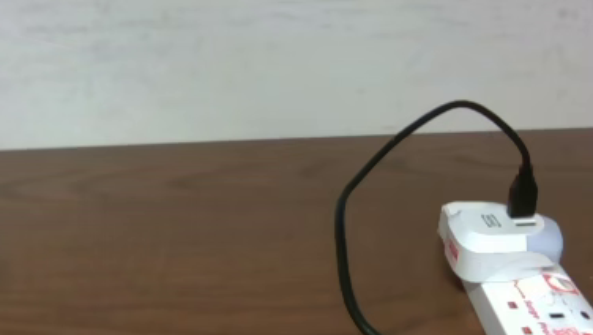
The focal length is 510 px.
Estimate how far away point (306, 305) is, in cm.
35.6
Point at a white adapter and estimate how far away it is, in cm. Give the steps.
Pixel: (537, 313)
Opposite edges: (484, 331), (574, 286)
Size in pixels = √((574 − 484)² + (331 − 286)²) = 101 px
Actual size ≈ 6.2 cm
Depth = focal length × actual size / size in pixels = 510 × 6.2 / 101 = 31.3 cm
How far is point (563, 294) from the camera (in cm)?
30.8
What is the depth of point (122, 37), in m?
0.56
